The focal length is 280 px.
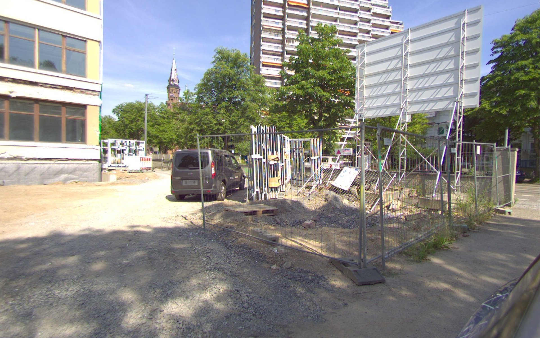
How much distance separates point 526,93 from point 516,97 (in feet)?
9.05

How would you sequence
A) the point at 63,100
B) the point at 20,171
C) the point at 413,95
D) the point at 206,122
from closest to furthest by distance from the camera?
the point at 413,95, the point at 20,171, the point at 63,100, the point at 206,122

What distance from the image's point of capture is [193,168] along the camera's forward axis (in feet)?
31.0

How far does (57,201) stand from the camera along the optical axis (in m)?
9.22

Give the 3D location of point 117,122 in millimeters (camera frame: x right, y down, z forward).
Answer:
(-26909, -7475, 50604)

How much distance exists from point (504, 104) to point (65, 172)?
33084 millimetres

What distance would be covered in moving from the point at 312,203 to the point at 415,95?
22.6ft

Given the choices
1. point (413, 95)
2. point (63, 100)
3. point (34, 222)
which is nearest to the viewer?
point (34, 222)

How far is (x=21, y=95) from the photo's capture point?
53.7 ft

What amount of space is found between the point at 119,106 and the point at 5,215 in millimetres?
51661

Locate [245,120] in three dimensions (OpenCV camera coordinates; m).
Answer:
(-2.06, -4.29, 27.35)

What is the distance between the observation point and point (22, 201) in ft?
29.2

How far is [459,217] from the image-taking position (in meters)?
6.90

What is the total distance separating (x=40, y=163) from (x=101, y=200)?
11287 millimetres

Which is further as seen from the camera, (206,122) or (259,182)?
(206,122)

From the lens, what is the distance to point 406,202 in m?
9.29

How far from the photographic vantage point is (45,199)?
9.26 metres

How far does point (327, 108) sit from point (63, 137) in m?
18.3

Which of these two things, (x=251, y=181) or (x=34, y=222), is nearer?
(x=34, y=222)

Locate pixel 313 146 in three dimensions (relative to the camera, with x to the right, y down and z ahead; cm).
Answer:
(233, -91, 1393)

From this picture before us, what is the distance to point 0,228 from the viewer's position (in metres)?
5.93

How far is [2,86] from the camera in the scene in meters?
15.8

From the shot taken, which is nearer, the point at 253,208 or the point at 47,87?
the point at 253,208
